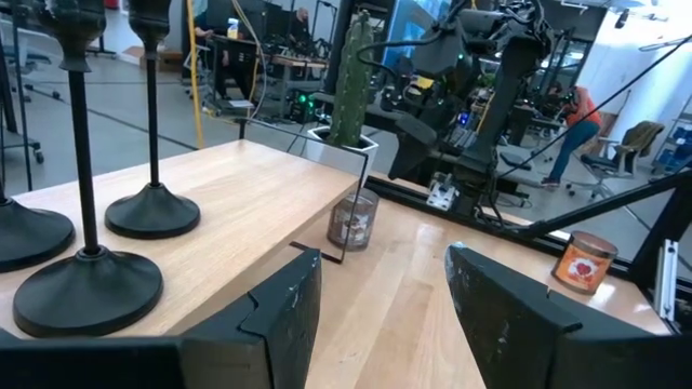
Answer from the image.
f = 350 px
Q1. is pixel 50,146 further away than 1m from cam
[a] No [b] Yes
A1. b

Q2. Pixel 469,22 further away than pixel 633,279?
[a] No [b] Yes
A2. a

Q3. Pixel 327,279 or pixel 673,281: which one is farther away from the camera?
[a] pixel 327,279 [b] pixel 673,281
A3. b

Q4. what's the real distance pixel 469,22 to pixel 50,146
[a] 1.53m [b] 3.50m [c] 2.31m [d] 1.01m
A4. b

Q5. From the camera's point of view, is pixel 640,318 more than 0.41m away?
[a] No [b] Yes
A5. b

